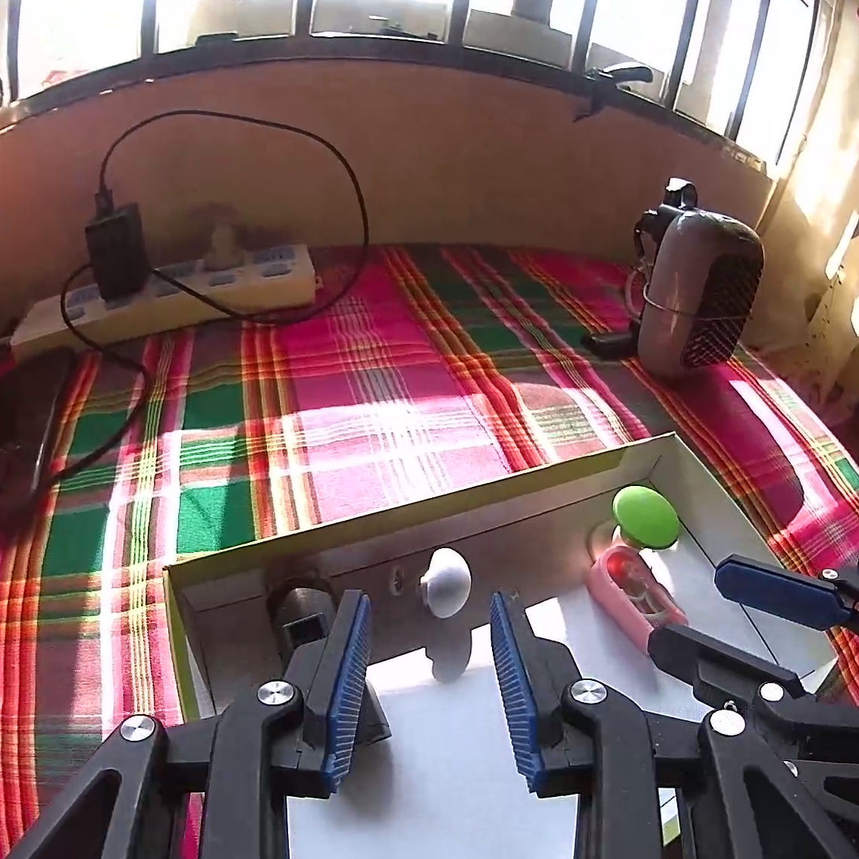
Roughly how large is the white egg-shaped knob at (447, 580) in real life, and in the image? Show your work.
Real size ~ 2.4 cm
Endpoints: (432, 613), (460, 555)
Size in the image = sqrt((460 - 432)**2 + (613 - 555)**2) = 64 px
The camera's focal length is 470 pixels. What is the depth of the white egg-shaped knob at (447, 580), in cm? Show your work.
Depth = focal length * real size / size in the image = 470 * 2.4 / 64 = 17.6 cm
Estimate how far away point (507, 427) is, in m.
0.263
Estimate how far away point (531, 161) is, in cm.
39.8
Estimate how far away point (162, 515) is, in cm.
19.4
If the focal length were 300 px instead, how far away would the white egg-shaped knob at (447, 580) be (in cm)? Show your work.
Depth = focal length * real size / size in the image = 300 * 2.4 / 64 = 11.2 cm
